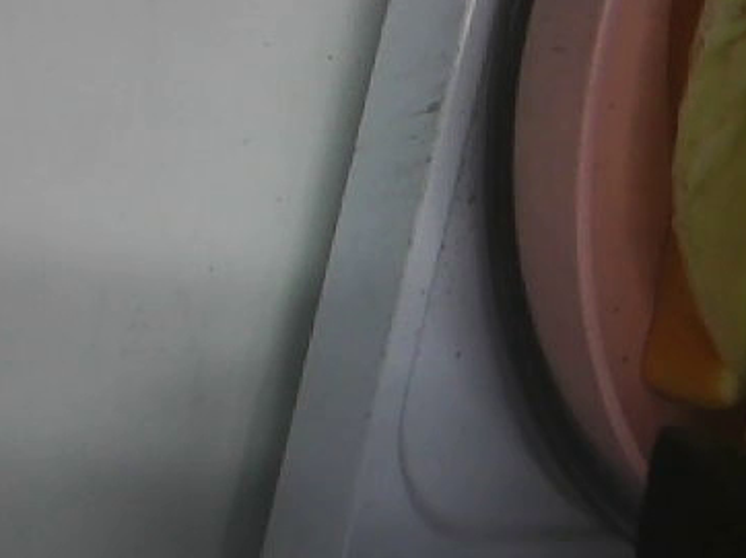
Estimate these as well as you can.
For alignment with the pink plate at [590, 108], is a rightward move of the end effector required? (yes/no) yes
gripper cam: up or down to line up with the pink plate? up
